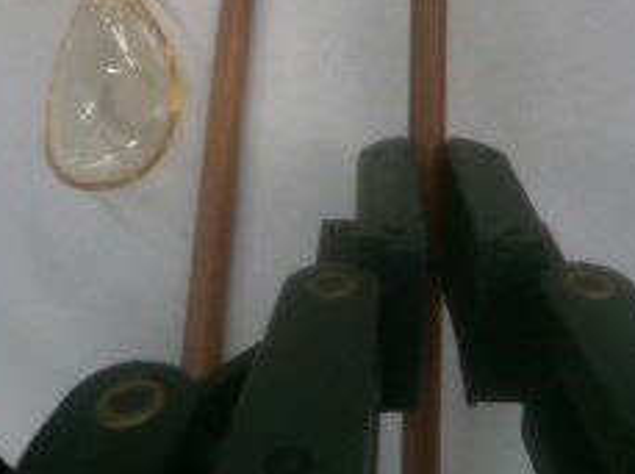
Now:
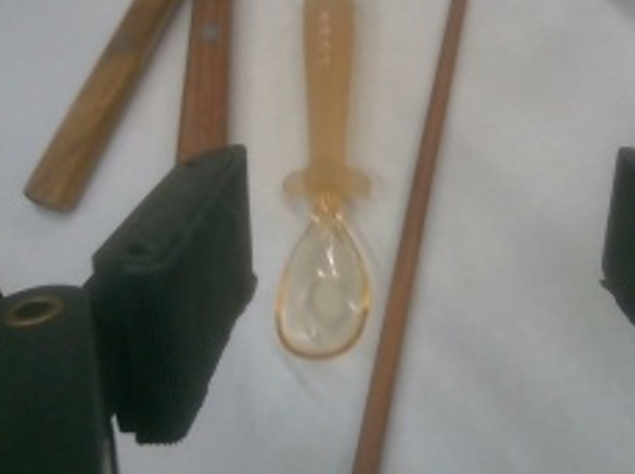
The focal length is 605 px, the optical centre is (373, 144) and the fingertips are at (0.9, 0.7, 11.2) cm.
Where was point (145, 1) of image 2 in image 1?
out of view
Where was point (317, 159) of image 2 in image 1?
out of view
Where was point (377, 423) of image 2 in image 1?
[213, 254]
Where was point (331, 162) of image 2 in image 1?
out of view
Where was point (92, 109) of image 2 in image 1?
out of view
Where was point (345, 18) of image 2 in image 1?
out of view
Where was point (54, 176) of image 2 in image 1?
out of view
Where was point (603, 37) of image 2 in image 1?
out of view
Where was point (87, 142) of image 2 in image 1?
out of view
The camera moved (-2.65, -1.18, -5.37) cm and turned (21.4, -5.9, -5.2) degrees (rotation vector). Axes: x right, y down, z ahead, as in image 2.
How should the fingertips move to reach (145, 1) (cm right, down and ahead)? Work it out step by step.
In image 1: out of view, so can't triangulate
Depth: about 21.9 cm
Right of the camera = (x - centre x) * depth / focal length = (145 - 373) * 21.9 / 605 = -8.3 cm
Down from the camera = (y - centre y) * depth / focal length = (1 - 144) * 21.9 / 605 = -5.2 cm
From the fingertips = (right, down, depth) - fingertips = (-8.3, -5.2, 21.9) - (0.9, 0.7, 11.2) = (-9.2, -5.9, 10.7) cm
Between the fingers? no
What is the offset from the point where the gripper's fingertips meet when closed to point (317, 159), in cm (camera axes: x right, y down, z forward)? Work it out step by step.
In image 1: out of view, so can't triangulate
Depth: about 19.2 cm
Right of the camera = (x - centre x) * depth / focal length = (317 - 373) * 19.2 / 605 = -1.8 cm
Down from the camera = (y - centre y) * depth / focal length = (159 - 144) * 19.2 / 605 = 0.5 cm
From the fingertips = (right, down, depth) - fingertips = (-1.8, 0.5, 19.2) - (0.9, 0.7, 11.2) = (-2.7, -0.2, 8.0) cm
Between the fingers? no
